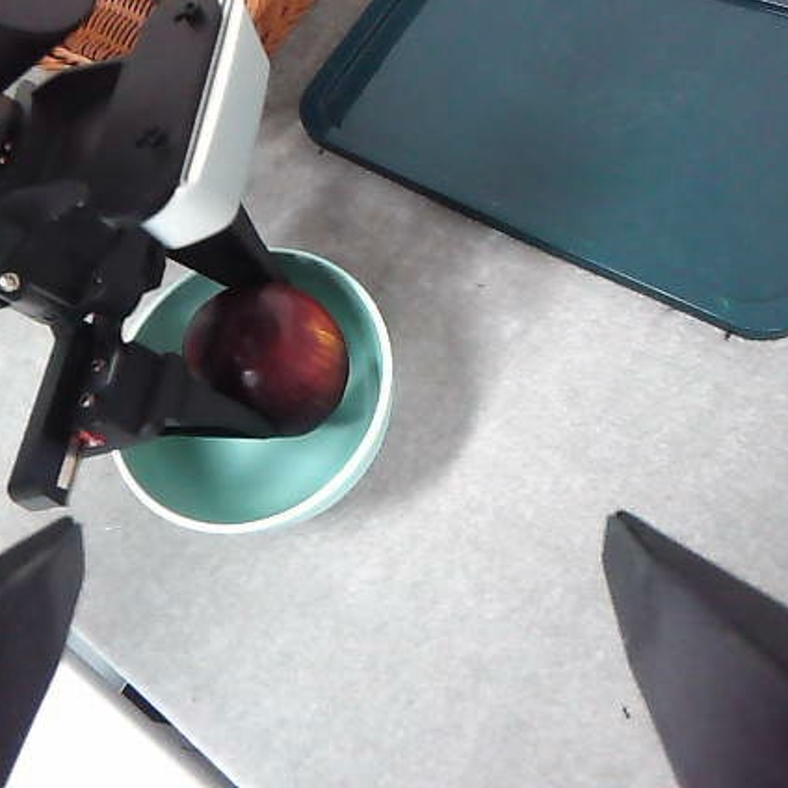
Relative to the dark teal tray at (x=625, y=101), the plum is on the left in the image.
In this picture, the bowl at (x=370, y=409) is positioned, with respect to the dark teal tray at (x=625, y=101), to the left.
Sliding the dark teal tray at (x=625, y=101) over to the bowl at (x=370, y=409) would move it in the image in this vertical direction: down.
